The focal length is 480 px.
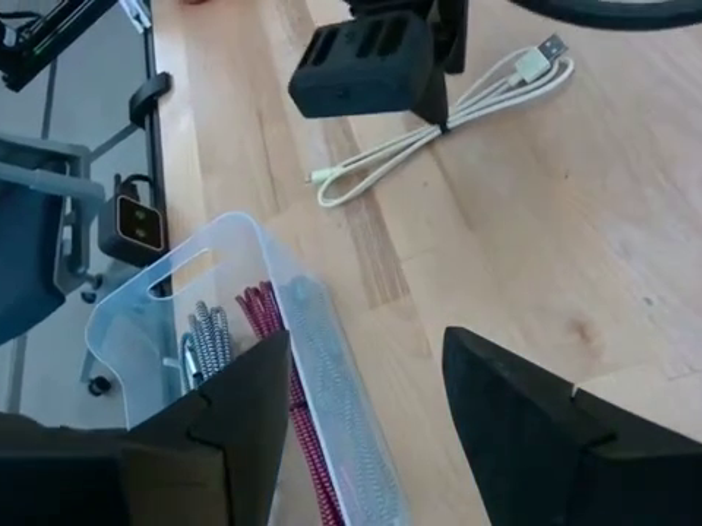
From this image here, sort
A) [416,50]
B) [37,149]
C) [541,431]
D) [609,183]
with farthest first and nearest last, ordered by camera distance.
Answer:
[37,149]
[609,183]
[416,50]
[541,431]

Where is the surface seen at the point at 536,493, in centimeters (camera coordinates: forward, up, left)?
(7.0, -3.4, -2.7)

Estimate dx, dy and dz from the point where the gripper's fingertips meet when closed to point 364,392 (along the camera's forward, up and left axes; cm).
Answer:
(16.6, -5.6, -0.5)

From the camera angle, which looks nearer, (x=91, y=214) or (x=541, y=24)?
(x=541, y=24)

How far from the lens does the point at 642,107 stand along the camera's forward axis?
0.261m

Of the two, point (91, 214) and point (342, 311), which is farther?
point (91, 214)

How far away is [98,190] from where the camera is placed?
1208mm

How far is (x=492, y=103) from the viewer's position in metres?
0.303

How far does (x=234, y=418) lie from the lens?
0.208 ft

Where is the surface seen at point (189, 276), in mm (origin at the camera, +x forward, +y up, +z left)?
(377, -11, 132)

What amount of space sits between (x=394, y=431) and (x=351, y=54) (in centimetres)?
19.2

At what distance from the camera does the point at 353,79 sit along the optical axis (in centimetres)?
18.6

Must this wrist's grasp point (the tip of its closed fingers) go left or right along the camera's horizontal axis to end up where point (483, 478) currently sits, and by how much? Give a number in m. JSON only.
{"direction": "right", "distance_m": 0.021}

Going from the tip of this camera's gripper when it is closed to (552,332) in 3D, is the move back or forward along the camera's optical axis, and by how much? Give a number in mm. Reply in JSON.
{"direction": "forward", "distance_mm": 134}

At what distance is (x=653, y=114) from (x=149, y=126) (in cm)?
43.8

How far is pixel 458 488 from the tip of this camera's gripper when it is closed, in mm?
167

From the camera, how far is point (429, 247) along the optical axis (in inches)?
11.41

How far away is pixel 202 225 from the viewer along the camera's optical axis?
391 mm

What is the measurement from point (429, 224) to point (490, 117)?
3.05 inches

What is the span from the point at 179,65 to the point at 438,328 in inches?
16.01

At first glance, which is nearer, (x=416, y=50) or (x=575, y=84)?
(x=416, y=50)

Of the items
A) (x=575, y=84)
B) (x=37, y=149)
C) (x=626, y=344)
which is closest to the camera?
(x=626, y=344)

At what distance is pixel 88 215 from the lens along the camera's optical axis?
1.238 meters

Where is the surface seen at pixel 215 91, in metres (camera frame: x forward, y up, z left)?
(0.445, 0.165, 0.130)

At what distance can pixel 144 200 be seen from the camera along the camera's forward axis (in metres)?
0.423

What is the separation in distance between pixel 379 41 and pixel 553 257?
145 millimetres

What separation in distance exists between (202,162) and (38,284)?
865mm
